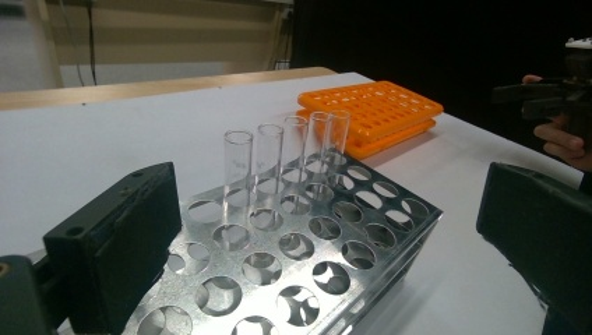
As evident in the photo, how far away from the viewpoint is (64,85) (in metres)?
1.355

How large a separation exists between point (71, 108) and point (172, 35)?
1364mm

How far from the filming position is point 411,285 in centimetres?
24.7

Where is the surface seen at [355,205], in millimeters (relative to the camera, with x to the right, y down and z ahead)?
(39, 25, 196)

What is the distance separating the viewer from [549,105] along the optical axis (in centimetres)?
40.5

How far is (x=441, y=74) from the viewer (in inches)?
46.34

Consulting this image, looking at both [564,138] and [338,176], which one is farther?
[564,138]

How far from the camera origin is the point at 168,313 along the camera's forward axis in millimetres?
118

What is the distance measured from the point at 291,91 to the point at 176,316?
491 millimetres

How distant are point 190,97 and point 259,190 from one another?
326mm

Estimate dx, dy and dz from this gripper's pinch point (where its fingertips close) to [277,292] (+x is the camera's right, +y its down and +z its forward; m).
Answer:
(-0.018, 0.053, 0.022)

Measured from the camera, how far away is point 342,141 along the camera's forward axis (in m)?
0.232

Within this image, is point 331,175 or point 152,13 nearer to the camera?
point 331,175

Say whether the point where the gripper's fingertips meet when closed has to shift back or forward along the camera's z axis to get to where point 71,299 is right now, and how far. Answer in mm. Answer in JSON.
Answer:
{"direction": "back", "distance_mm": 54}

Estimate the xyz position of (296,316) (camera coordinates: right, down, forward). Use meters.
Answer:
(0.000, 0.062, 0.127)

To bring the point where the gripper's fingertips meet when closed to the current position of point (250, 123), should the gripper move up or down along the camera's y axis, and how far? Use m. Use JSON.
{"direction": "up", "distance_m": 0.064}

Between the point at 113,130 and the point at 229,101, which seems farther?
the point at 229,101

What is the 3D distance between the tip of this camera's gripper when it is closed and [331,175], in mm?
110

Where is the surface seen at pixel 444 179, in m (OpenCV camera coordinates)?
(0.199, 0.016, 0.404)

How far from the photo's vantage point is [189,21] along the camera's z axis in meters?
1.552

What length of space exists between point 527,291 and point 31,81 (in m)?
2.487

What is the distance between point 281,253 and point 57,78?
164.8 centimetres

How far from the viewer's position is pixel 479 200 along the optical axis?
1.243 ft

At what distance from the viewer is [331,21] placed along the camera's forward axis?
1.495 metres

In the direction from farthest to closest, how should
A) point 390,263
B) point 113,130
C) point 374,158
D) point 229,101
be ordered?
point 229,101 > point 374,158 > point 113,130 > point 390,263

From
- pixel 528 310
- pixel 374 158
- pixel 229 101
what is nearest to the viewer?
pixel 528 310

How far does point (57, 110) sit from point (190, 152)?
6.70 inches
